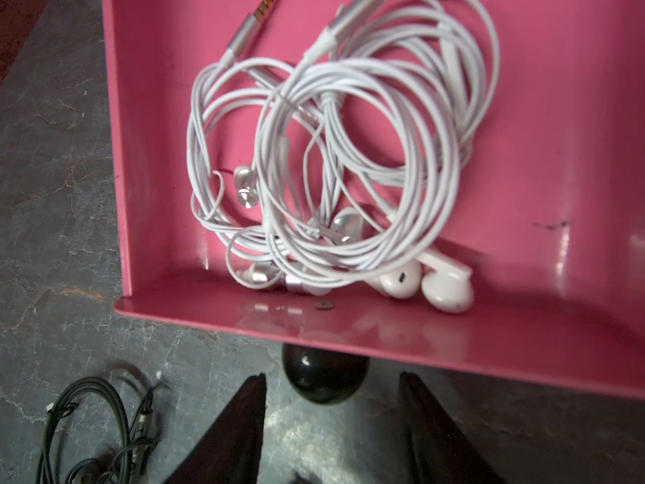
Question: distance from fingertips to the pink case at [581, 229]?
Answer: approximately 9.7 cm

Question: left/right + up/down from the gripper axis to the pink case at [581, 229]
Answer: right 8.0 cm; up 5.1 cm

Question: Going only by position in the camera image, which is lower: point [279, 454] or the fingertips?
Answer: point [279, 454]

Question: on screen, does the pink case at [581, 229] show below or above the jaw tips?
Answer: above

